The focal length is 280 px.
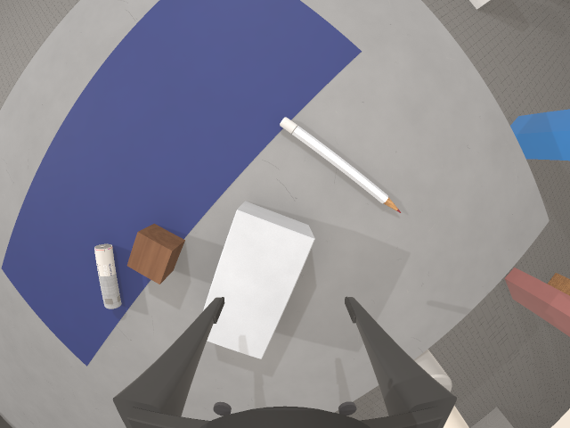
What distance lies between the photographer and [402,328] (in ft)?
0.960

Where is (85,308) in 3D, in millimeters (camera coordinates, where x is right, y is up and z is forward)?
(-252, -120, 283)

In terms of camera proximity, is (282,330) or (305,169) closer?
(305,169)

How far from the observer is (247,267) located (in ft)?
0.720

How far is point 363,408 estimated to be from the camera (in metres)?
1.362

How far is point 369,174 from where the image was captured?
0.262 metres

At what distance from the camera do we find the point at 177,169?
0.847 feet

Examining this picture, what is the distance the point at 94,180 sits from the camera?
258 millimetres

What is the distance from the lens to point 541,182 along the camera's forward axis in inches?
45.30

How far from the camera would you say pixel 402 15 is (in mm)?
233

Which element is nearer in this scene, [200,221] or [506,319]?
[200,221]

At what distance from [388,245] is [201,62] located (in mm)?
261

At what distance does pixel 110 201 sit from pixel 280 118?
0.196 meters

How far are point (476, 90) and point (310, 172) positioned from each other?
0.216 meters

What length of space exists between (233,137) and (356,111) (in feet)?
0.390

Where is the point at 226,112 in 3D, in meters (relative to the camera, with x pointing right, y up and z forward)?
(-0.055, 0.095, 0.250)

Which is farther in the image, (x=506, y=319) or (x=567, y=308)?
(x=506, y=319)
